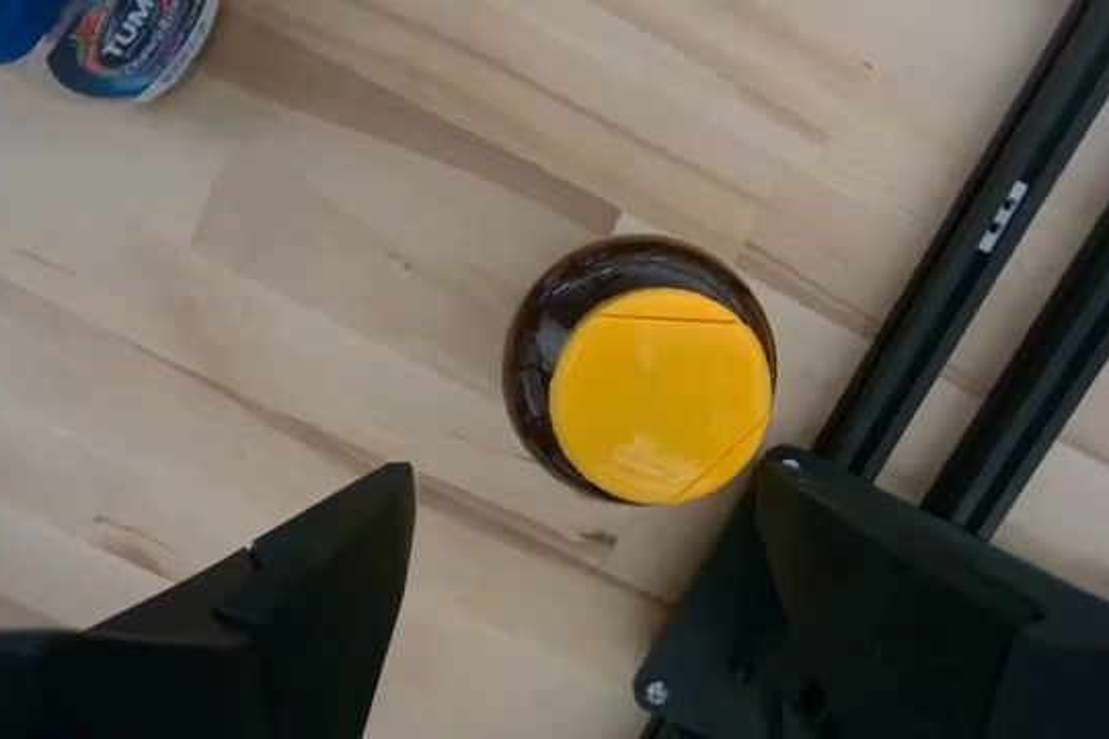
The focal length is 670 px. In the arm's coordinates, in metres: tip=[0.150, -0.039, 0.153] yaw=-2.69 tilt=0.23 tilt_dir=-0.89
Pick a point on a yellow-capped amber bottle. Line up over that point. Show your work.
Yellow-capped amber bottle: pixel (643, 380)
Going straight down, the gripper lands at: (588, 436)
Gap right in the picture ≈ 0.011 m
Gap up in the picture ≈ 0.011 m
Picture right, in the arm's axes = (cos(yaw), sin(yaw)) = (cos(-2.69), sin(-2.69)) = (-0.900, -0.436)
Picture up, in the arm's axes = (-sin(yaw), cos(yaw)) = (0.436, -0.900)
Move = gap right × picture right + gap up × picture up = 0.011 × (-0.900, -0.436) + 0.011 × (0.436, -0.900) = (-0.005, -0.015) m
Target = tip + move = (0.150, -0.039) + (-0.005, -0.015) = (0.145, -0.054) m
Length of the move = √((-0.005)² + (-0.015)²) = 0.016 m
Lined up before the move (within 0.02 m)? 0.016 < 0.02, so yes
